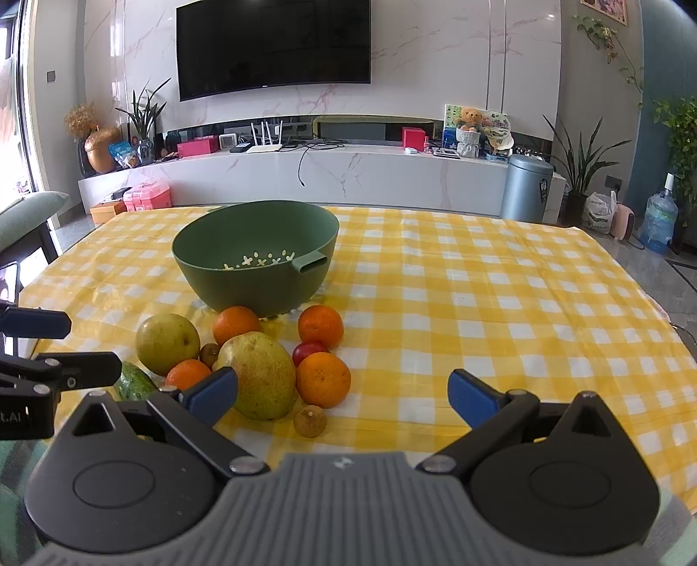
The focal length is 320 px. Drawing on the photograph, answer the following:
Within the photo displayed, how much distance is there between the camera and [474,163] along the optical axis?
1563mm

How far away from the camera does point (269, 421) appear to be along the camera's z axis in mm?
245

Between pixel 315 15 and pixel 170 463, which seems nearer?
pixel 170 463

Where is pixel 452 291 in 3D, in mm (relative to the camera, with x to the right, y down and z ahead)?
(136, -3, 396)

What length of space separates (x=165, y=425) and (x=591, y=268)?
611 millimetres

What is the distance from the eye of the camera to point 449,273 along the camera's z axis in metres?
0.43

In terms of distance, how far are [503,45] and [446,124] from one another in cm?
66.8

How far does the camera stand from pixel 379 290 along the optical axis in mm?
399

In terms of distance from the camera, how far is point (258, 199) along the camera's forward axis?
1.82 metres

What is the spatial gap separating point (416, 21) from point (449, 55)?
284 millimetres

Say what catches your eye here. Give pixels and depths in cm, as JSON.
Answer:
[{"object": "orange", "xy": [323, 379], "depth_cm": 24.6}, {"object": "pear", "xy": [259, 375], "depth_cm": 22.0}, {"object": "yellow checked cloth", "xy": [479, 305], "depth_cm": 37.1}]

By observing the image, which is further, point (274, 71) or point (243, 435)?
point (274, 71)

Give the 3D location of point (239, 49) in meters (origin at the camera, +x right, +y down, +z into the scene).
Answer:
(-0.613, -1.431, 1.445)

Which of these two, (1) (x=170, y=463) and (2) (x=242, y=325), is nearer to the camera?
(1) (x=170, y=463)

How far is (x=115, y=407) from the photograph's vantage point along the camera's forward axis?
6.9cm

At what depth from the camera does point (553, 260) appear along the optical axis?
0.47 meters

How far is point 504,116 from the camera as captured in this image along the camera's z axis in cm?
156.1

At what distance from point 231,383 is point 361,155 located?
66.98 inches
